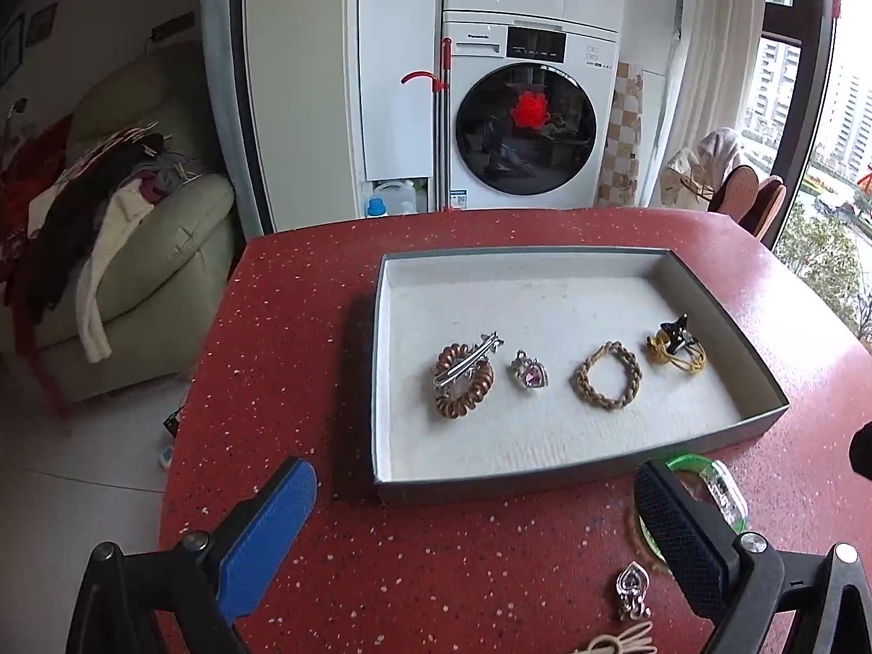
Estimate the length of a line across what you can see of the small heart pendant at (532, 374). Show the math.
Physical size ≈ 3.0 cm
Edge pixels: (511, 361), (547, 384)
Apparent size = √((547 − 511)² + (384 − 361)²) = 43 px
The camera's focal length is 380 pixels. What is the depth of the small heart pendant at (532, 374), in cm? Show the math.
Distance = focal length × physical size / apparent size = 380 × 3.0 / 43 = 26.5 cm
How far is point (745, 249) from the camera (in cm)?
45.7
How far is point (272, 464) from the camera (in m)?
0.214
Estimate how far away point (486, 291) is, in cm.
33.6
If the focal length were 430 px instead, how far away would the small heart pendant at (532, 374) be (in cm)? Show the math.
Distance = focal length × physical size / apparent size = 430 × 3.0 / 43 = 30.0 cm
